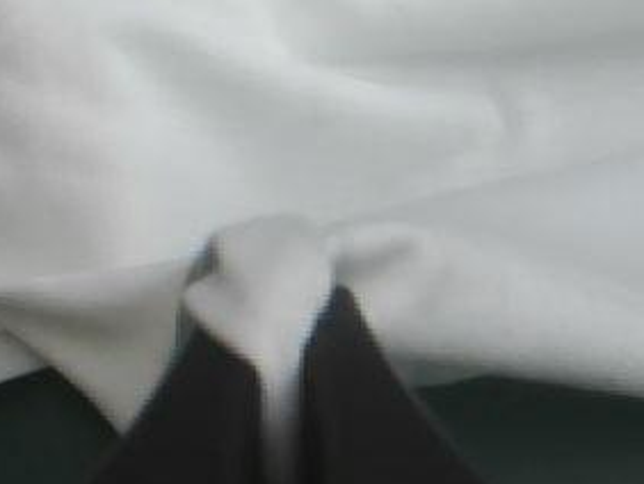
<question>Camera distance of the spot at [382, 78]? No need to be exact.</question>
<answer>It's 0.27 m away.</answer>
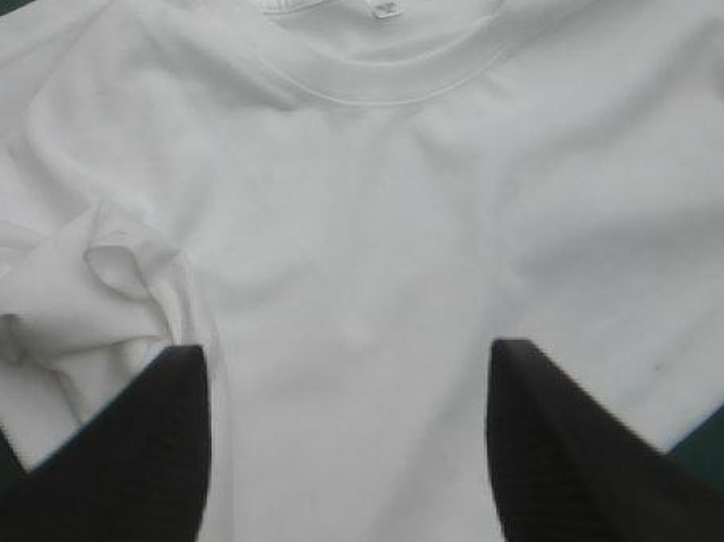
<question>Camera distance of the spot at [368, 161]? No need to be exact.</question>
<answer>It's 0.37 m away.</answer>
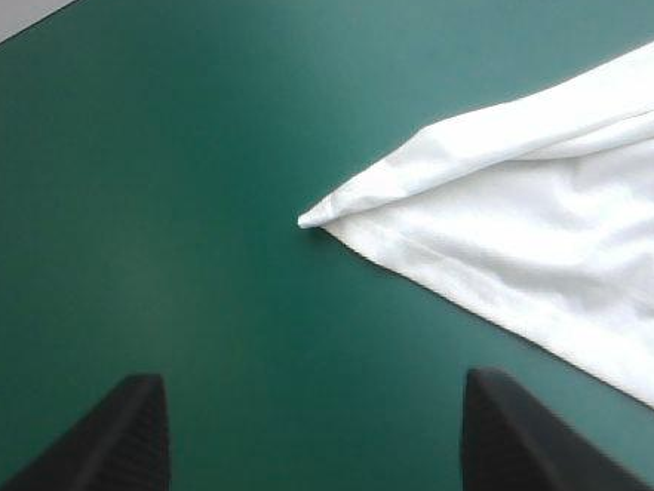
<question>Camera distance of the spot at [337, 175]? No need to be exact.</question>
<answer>It's 0.45 m away.</answer>
